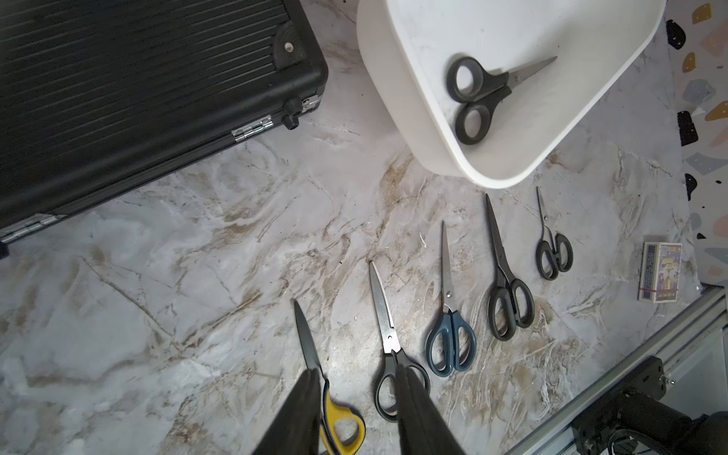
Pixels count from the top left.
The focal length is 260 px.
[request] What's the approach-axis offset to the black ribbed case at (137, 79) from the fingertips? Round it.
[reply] ~5 inches
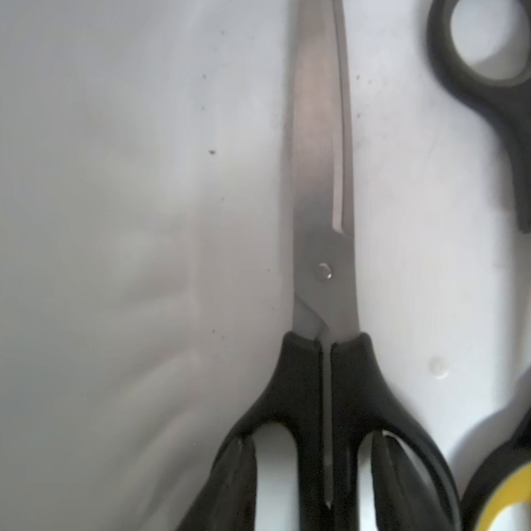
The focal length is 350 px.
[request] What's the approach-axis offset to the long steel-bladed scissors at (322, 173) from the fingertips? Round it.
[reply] ~1 inch
